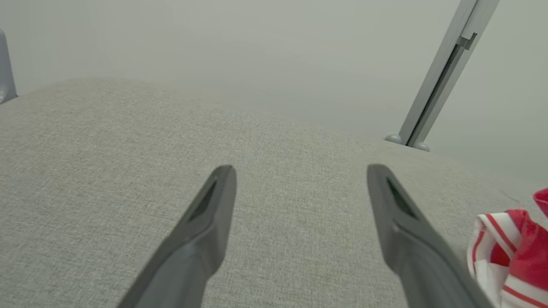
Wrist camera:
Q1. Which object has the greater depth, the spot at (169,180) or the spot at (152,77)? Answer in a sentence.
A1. Between the spot at (169,180) and the spot at (152,77), the one lying at greater depth is the spot at (152,77).

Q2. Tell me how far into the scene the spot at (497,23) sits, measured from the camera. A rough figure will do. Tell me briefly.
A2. The camera depth at the spot at (497,23) is 60 cm.

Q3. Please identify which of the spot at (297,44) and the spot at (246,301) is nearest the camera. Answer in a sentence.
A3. The spot at (297,44) and the spot at (246,301) differ in depth, and the closer of them is the spot at (246,301).

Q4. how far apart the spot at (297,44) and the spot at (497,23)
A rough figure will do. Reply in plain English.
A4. Straight-line distance, the spot at (297,44) to the spot at (497,23): 41 cm.

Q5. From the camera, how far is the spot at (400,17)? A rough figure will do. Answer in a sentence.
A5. Measured from the camera, the spot at (400,17) is 63 cm away.

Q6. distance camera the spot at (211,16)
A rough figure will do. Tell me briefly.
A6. The spot at (211,16) sits 69 cm from the camera.

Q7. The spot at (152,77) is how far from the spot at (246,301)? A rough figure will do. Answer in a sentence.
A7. The actual distance between the spot at (246,301) and the spot at (152,77) is close to 69 cm.

